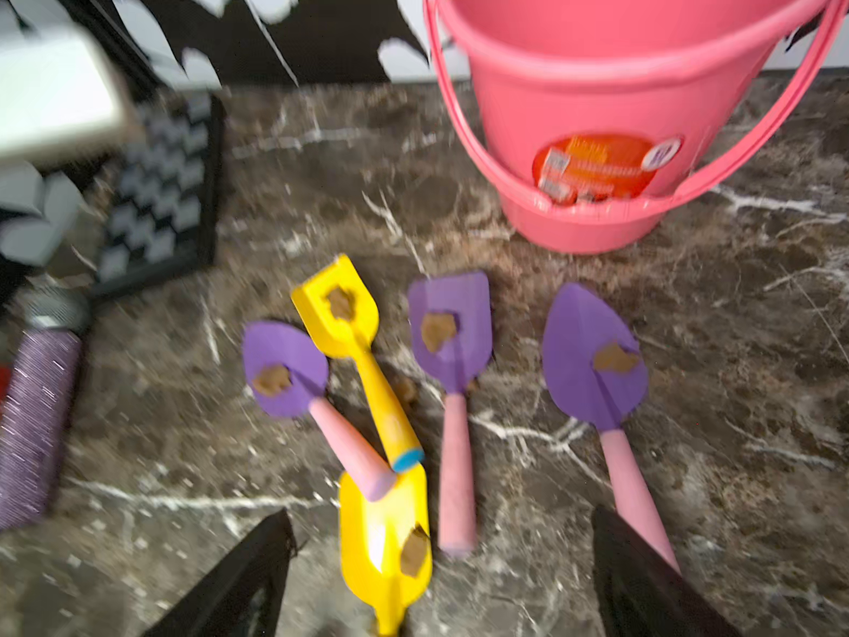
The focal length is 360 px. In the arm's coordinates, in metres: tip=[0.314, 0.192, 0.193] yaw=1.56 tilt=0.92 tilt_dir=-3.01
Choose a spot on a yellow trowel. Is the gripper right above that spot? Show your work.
Yellow trowel: at (386, 545)
Spot straight below the gripper: (484, 515)
Error right in the image ≈ -0.073 m
Error up in the image ≈ -0.019 m
Image right, in the arm's axes = (cos(yaw), sin(yaw)) = (cos(1.56), sin(1.56)) = (0.011, 1.000)
Image up, in the arm's axes = (-sin(yaw), cos(yaw)) = (-1.000, 0.011)
Move = error right × image right + error up × image up = -0.073 × (0.011, 1.000) + (-0.019) × (-1.000, 0.011) = (0.018, -0.073) m
Goal = tip + move = (0.314, 0.192) + (0.018, -0.073) = (0.332, 0.119) m
Distance to move = √(0.018² + (-0.073)²) = 0.075 m
Lined up (within 0.02 m)? 0.075 ≥ 0.02, so no
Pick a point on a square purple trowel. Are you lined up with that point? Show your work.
Square purple trowel: at (470, 304)
Spot straight below the gripper: (484, 515)
Error right in the image ≈ -0.003 m
Error up in the image ≈ 0.153 m
Image right, in the arm's axes = (cos(yaw), sin(yaw)) = (cos(1.56), sin(1.56)) = (0.011, 1.000)
Image up, in the arm's axes = (-sin(yaw), cos(yaw)) = (-1.000, 0.011)
Move = error right × image right + error up × image up = -0.003 × (0.011, 1.000) + 0.153 × (-1.000, 0.011) = (-0.153, -0.001) m
Goal = tip + move = (0.314, 0.192) + (-0.153, -0.001) = (0.161, 0.191) m
Distance to move = √((-0.153)² + (-0.001)²) = 0.153 m
Lined up (within 0.02 m)? 0.153 ≥ 0.02, so no
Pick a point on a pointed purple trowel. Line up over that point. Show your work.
Pointed purple trowel: at (587, 351)
Spot straight below the gripper: (484, 515)
Error right in the image ≈ 0.089 m
Error up in the image ≈ 0.111 m
Image right, in the arm's axes = (cos(yaw), sin(yaw)) = (cos(1.56), sin(1.56)) = (0.011, 1.000)
Image up, in the arm's axes = (-sin(yaw), cos(yaw)) = (-1.000, 0.011)
Move = error right × image right + error up × image up = 0.089 × (0.011, 1.000) + 0.111 × (-1.000, 0.011) = (-0.110, 0.090) m
Goal = tip + move = (0.314, 0.192) + (-0.110, 0.090) = (0.204, 0.282) m
Distance to move = √((-0.110)² + 0.090²) = 0.142 m
Lined up to begin with (within 0.02 m)? 0.142 ≥ 0.02, so no
